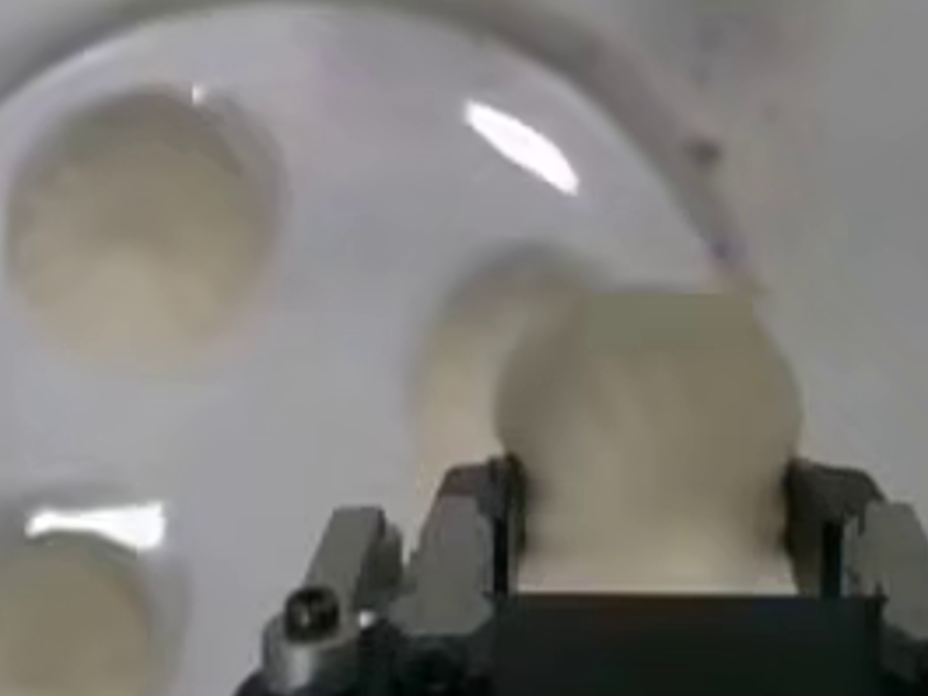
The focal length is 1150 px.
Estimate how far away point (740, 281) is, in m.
0.47
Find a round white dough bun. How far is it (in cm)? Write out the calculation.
Location: (145, 190)
Edge pixels: (41, 327), (239, 130)
Span in pixels = sqrt((239 - 41)**2 + (327 - 130)**2) = 279 px
Real span ~ 9.9 cm
Distance from the camera = focal length * real span / span in pixels = 1150 * 9.9 / 279 = 40.8 cm
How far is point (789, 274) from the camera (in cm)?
47.8
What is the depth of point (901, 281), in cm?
48.9
